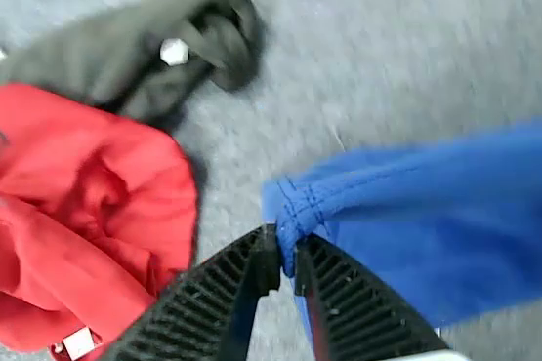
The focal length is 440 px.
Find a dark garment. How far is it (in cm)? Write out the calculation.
Location: (101, 61)
Opposite edges: (55, 92), (258, 20)
Apparent size = √((258 - 55)² + (92 - 20)²) = 215 px
Actual size ≈ 15.7 cm
Depth = focal length · actual size / apparent size = 440 · 15.7 / 215 = 32.1 cm
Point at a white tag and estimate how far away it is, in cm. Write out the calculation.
Location: (79, 342)
Opposite edges: (66, 350), (92, 337)
Apparent size = √((92 - 66)² + (350 - 337)²) = 29 px
Actual size ≈ 2.1 cm
Depth = focal length · actual size / apparent size = 440 · 2.1 / 29 = 31.9 cm
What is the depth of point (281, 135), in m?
0.311
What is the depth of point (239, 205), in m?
0.313
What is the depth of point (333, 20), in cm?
30.7
